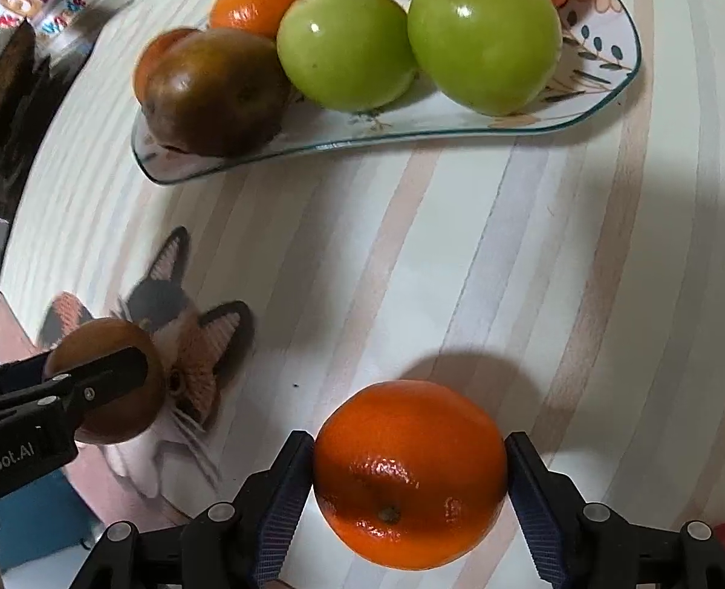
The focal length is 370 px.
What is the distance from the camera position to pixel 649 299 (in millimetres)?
114

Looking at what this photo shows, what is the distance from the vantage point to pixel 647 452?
0.104 meters

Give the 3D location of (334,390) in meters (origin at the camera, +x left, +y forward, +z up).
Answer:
(0.012, 0.151, -0.039)

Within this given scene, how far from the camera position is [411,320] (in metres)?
0.144

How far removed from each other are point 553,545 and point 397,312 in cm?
10.3

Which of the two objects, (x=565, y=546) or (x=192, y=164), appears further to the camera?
(x=192, y=164)

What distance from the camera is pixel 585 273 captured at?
12.5 centimetres

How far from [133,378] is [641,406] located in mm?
210

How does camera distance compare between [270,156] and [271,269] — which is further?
[271,269]

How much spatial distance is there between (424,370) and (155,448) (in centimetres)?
16.5

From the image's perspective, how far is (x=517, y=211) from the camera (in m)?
0.137

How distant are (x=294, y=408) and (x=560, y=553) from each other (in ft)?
0.405

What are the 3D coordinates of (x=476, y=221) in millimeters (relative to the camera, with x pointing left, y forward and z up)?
(-44, 142, 30)

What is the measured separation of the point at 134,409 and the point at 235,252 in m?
0.091

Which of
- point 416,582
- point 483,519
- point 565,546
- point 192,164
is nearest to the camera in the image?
point 565,546

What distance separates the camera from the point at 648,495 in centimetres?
10.0

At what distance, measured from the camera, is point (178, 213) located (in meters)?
0.199

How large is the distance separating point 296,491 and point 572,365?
0.345 feet

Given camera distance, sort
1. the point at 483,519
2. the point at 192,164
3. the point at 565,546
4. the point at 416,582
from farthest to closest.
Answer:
the point at 192,164, the point at 416,582, the point at 483,519, the point at 565,546

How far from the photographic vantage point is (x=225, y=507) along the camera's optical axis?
0.232 feet

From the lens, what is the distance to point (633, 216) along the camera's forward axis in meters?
0.120

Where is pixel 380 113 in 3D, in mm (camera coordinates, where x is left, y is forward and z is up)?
(-6, 152, 80)

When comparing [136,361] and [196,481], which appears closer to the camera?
[136,361]
